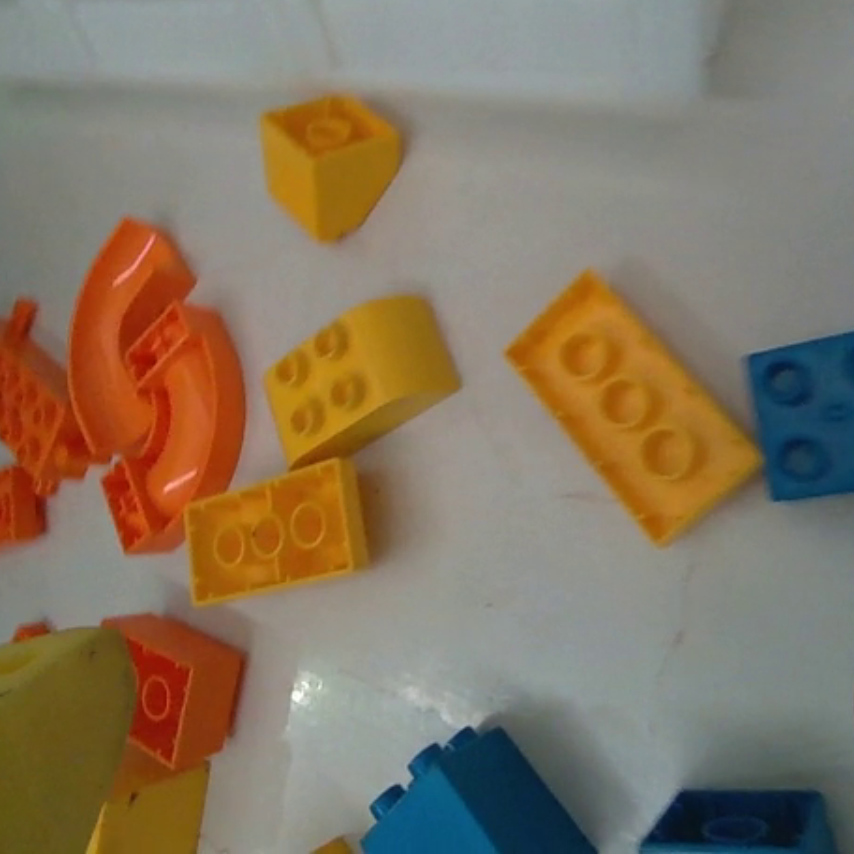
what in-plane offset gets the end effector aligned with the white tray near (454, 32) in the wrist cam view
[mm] Left by 10 mm, then up by 73 mm.
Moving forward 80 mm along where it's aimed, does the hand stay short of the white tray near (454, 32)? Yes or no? Yes.
